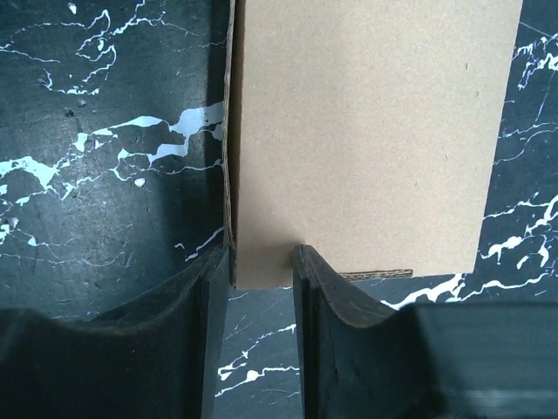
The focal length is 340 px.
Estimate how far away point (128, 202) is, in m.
0.15
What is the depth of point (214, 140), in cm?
16.0
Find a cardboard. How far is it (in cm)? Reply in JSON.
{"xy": [363, 117], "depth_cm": 14.4}
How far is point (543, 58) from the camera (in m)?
0.21
